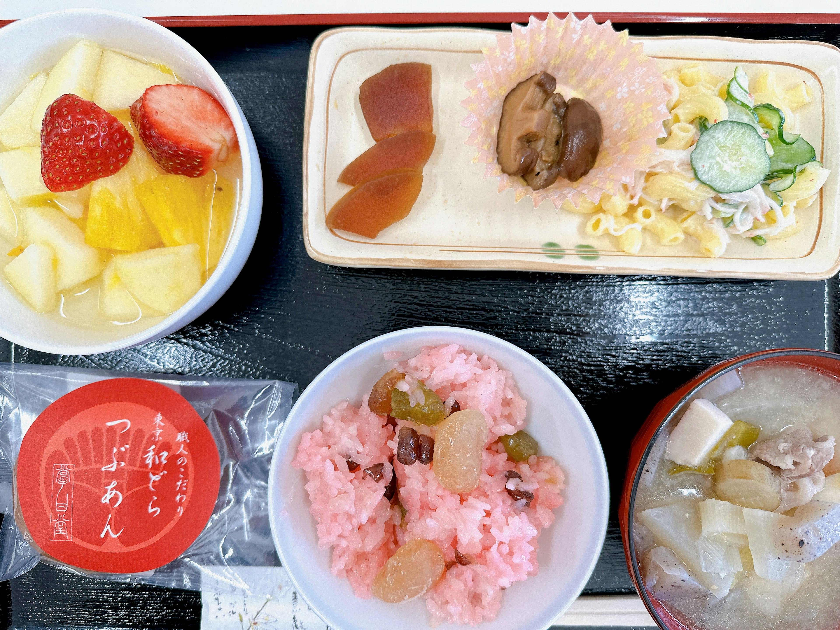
hey which is further back, the pink paper cup liner at (579, 77) or point (112, 147) Answer: The pink paper cup liner at (579, 77).
distance the halved strawberry at (184, 128) and the pink paper cup liner at (579, 77)
A rough figure will do. Answer: 0.15 m.
Please tell me the depth of the pineapple chunk at (122, 206) as seen from the camera. A rough figure will do. Answer: 0.20 m.
Point (675, 366) or the apple piece at (70, 78), which one's closer? Answer: The apple piece at (70, 78).
